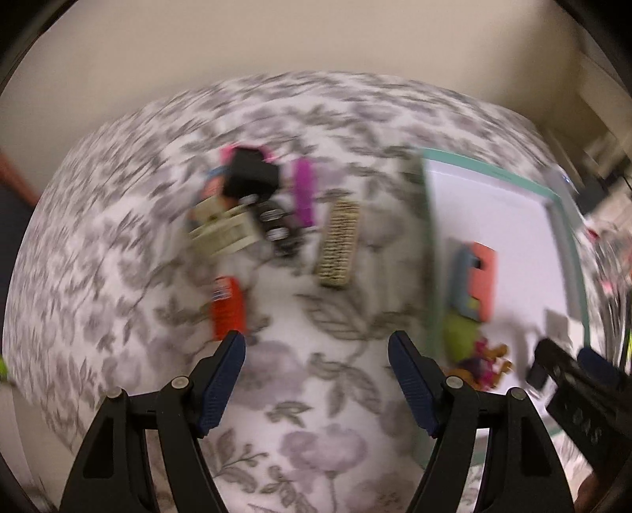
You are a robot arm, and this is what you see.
what depth is point (316, 96) at
Report lengths in centimetres. Tell me briefly.
Answer: Roughly 29.5 cm.
Taking depth into account, what's the distance between point (510, 212) and point (288, 267), in centimetres? Tell me briefly.
Answer: Best guess: 26.2 cm.
From this vantage point, how far off is point (399, 296), in centimetres? Tell me briefly.
Answer: The depth is 19.0 cm.
Point (434, 98) or point (510, 212): which one is farther away from the camera? Tell me briefly.
Answer: Point (434, 98) is the farther one.
